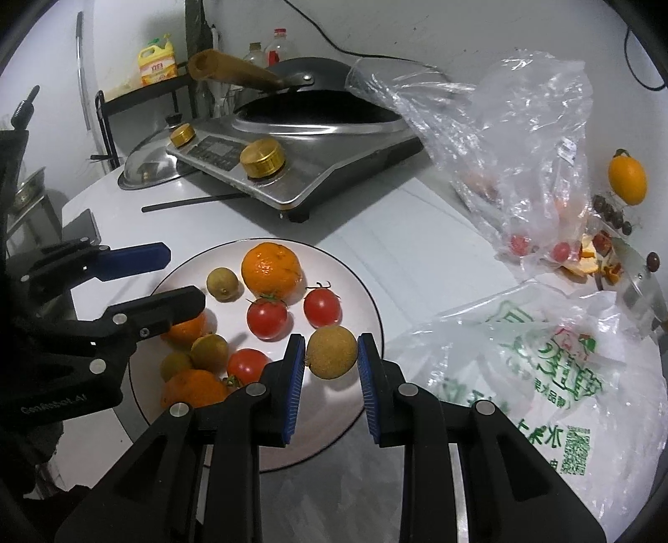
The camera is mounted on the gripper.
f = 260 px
Which sits in front relative to the camera, pixel (463, 366) or pixel (127, 228)?
Answer: Pixel (463, 366), it seems.
Depth reading at pixel (333, 428)?
Answer: Depth: 11.8 cm.
Depth estimate for pixel (475, 167), please.
Answer: About 27.3 cm.
Give me the direct distance from pixel (226, 328) to pixel (246, 152).
Answer: It's about 15.3 cm.
I want to know how far pixel (226, 328) is from the camera.
Answer: Roughly 18.1 cm from the viewpoint.
I'd like the distance from the camera to pixel (246, 152).
Answer: I'd say 20.7 cm.
Depth reading at pixel (285, 310)?
Answer: Looks like 17.0 cm.
Distance of pixel (333, 428) relative to pixel (463, 366)?
Answer: It's about 11.0 cm.
